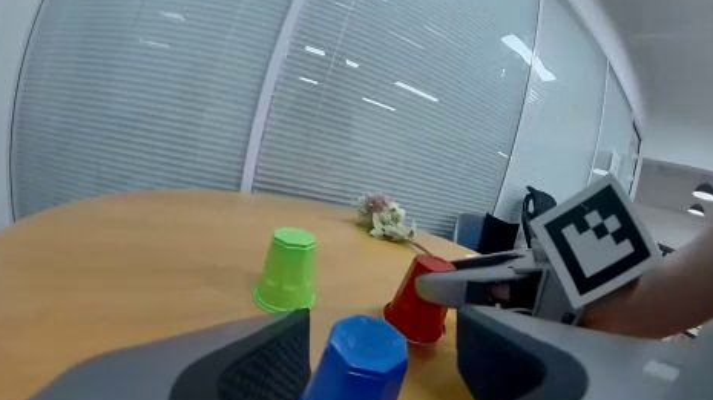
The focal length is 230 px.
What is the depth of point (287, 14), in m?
0.570
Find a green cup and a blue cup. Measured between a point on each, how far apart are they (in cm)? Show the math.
Green cup: at (285, 270), depth ≈ 22.0 cm
Blue cup: at (353, 383), depth ≈ 9.6 cm
Difference in the image plane ≈ 9.2 cm
Depth difference = 22.0 - 9.6 = 12.4 cm
Total distance = sqrt(difference in the image plane^2 + depth difference^2) = sqrt(9.2^2 + 12.4^2) = 15.4 cm
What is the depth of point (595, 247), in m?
0.112
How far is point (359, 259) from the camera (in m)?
0.414
